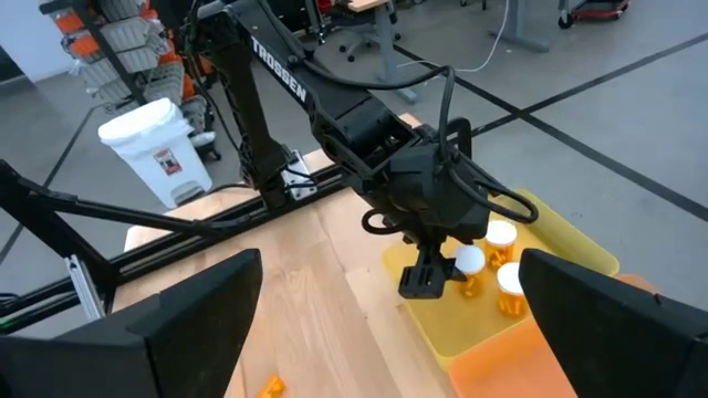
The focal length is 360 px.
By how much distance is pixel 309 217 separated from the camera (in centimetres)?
72.5

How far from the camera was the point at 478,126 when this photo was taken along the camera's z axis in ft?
7.517

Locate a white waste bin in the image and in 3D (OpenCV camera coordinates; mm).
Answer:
(152, 149), at (-1218, -307, 2125)

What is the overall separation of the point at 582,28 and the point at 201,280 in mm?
3844

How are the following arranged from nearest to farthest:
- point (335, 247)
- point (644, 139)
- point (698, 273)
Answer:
1. point (335, 247)
2. point (698, 273)
3. point (644, 139)

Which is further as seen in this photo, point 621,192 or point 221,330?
point 621,192

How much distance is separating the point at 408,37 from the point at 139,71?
265.5cm

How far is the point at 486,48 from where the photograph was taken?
10.455ft

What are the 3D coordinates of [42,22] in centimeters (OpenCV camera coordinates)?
(-380.9, -217.3, 430.8)

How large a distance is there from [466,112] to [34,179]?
3.659 m

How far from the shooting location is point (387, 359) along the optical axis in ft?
1.551

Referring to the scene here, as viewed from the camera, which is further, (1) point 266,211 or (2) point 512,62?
(2) point 512,62

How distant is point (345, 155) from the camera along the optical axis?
14.17 inches

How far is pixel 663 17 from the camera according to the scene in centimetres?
282.7

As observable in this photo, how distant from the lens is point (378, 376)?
46.0 centimetres

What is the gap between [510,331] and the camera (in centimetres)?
39.8

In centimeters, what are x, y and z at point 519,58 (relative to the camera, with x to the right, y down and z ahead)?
(133.5, -116.5, 288.7)

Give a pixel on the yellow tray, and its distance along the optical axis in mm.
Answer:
(575, 245), 484 mm

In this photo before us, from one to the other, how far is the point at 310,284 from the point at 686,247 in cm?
153.9
